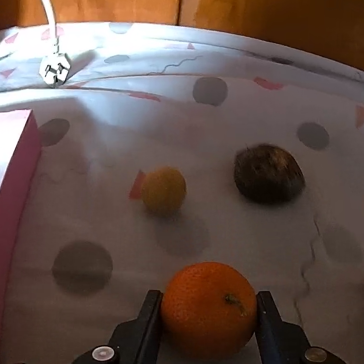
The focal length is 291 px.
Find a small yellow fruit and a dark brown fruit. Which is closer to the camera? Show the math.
Small yellow fruit: at (164, 191), depth ≈ 15.1 cm
Dark brown fruit: at (270, 180), depth ≈ 17.1 cm
Depths: 15.1 < 17.1
Answer: small yellow fruit
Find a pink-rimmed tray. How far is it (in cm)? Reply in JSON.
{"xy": [9, 214], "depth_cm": 12.3}
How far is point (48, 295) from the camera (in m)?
0.118
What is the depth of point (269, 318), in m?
0.097
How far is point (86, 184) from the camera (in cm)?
16.3
